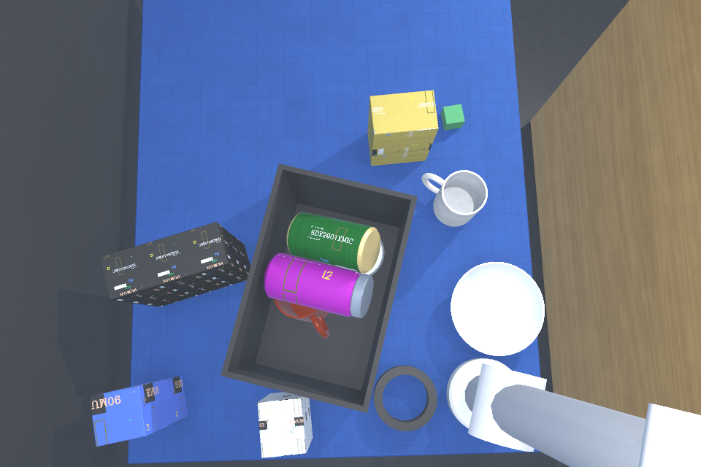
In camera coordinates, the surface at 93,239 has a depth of 95.2 centimetres.
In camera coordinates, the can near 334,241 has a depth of 80.7 centimetres.
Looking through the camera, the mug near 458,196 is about 104.3 centimetres away.
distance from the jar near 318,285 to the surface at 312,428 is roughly 30.2 centimetres
